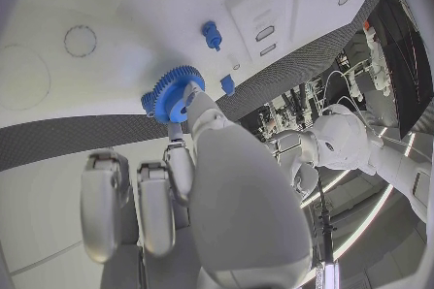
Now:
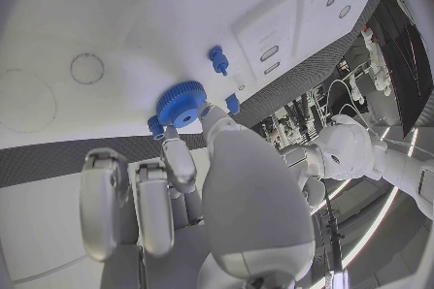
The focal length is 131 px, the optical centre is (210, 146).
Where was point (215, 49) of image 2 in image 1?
[208, 25]
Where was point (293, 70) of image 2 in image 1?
[290, 56]
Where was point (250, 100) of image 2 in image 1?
[245, 83]
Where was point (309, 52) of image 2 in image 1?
[307, 38]
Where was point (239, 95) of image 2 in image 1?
[234, 76]
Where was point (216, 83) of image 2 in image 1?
[209, 61]
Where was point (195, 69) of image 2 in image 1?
[188, 44]
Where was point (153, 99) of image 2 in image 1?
[147, 75]
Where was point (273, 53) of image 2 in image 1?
[269, 34]
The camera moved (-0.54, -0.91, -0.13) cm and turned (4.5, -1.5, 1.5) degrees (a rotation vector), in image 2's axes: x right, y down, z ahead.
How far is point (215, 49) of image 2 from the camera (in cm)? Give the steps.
In image 1: (208, 25)
Lens distortion: too large to triangulate
Estimated depth ≈ 10.5 cm
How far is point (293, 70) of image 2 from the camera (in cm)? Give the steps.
In image 1: (290, 56)
Lens distortion: too large to triangulate
Estimated depth ≈ 22.5 cm
